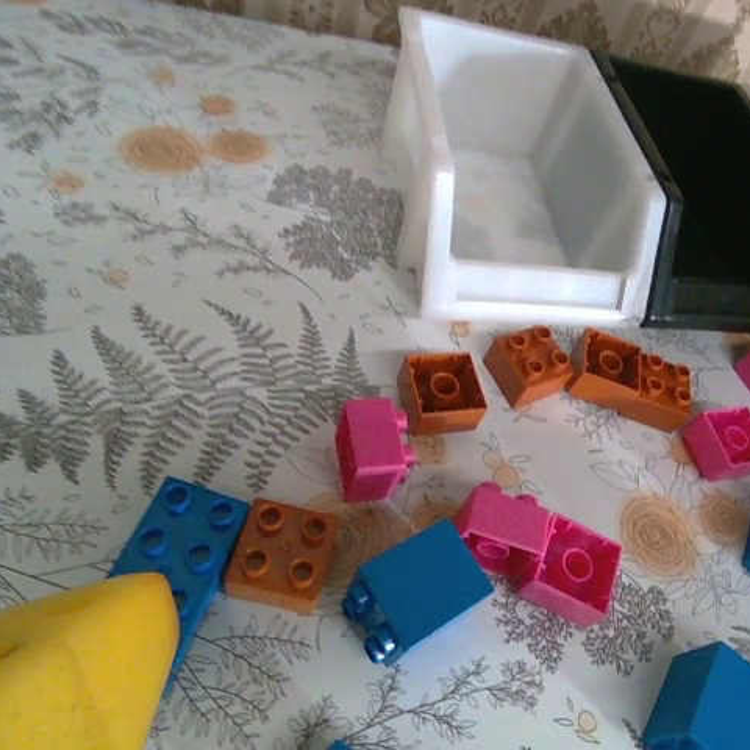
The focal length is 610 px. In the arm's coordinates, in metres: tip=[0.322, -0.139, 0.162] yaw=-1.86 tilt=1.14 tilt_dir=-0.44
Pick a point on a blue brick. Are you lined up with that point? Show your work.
Blue brick: at (413, 589)
Spot straight below the gripper: (343, 735)
Error right in the picture ≈ 0.014 m
Error up in the picture ≈ 0.040 m
Picture right, in the arm's axes = (cos(yaw), sin(yaw)) = (cos(-1.86), sin(-1.86)) = (-0.285, -0.958)
Picture up, in the arm's axes = (-sin(yaw), cos(yaw)) = (0.958, -0.285)
Move = error right * picture right + error up * picture up = 0.014 * (-0.285, -0.958) + 0.040 * (0.958, -0.285) = (0.034, -0.025) m
Target = tip + move = (0.322, -0.139) + (0.034, -0.025) = (0.356, -0.164) m
Length of the move = sqrt(0.034^2 + (-0.025)^2) = 0.042 m
Lined up (within 0.02 m)? 0.042 >= 0.02, so no
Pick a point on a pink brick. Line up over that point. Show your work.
Pink brick: at (374, 457)
Spot straight below the gripper: (343, 735)
Error right in the picture ≈ -0.003 m
Error up in the picture ≈ 0.088 m
Picture right, in the arm's axes = (cos(yaw), sin(yaw)) = (cos(-1.86), sin(-1.86)) = (-0.285, -0.958)
Picture up, in the arm's axes = (-sin(yaw), cos(yaw)) = (0.958, -0.285)
Move = error right * picture right + error up * picture up = -0.003 * (-0.285, -0.958) + 0.088 * (0.958, -0.285) = (0.085, -0.022) m
Target = tip + move = (0.322, -0.139) + (0.085, -0.022) = (0.407, -0.161) m
Length of the move = sqrt(0.085^2 + (-0.022)^2) = 0.088 m
Lined up to begin with (within 0.02 m)? 0.088 >= 0.02, so no
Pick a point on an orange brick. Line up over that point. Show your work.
Orange brick: at (283, 547)
Spot straight below the gripper: (343, 735)
Error right in the picture ≈ -0.030 m
Error up in the picture ≈ 0.054 m
Picture right, in the arm's axes = (cos(yaw), sin(yaw)) = (cos(-1.86), sin(-1.86)) = (-0.285, -0.958)
Picture up, in the arm's axes = (-sin(yaw), cos(yaw)) = (0.958, -0.285)
Move = error right * picture right + error up * picture up = -0.030 * (-0.285, -0.958) + 0.054 * (0.958, -0.285) = (0.060, 0.013) m
Target = tip + move = (0.322, -0.139) + (0.060, 0.013) = (0.382, -0.126) m
Length of the move = sqrt(0.060^2 + 0.013^2) = 0.061 m
Lined up to begin with (within 0.02 m)? 0.061 >= 0.02, so no
